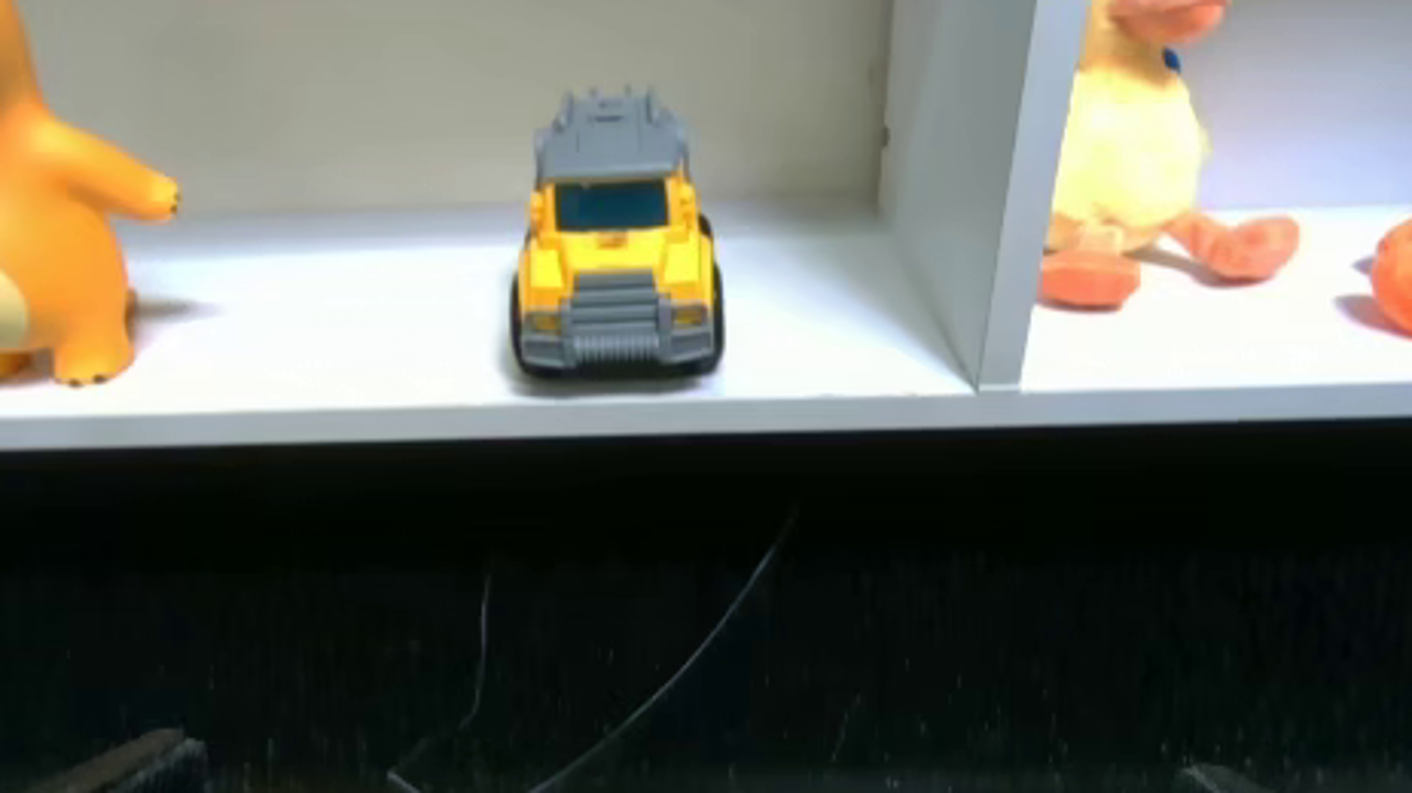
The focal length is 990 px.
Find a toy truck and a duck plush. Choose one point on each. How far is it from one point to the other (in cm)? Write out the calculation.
Toy truck: pixel (614, 291), depth ≈ 27.5 cm
Duck plush: pixel (1136, 141), depth ≈ 32.9 cm
Gap across the image ≈ 18.5 cm
Depth gap = 32.9 − 27.5 = 5.4 cm
Total distance = √(gap across the image² + depth gap²) = √(18.5² + 5.4²) = 19.3 cm
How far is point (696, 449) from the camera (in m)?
0.45
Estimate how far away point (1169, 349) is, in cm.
30.2
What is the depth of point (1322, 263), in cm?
34.9
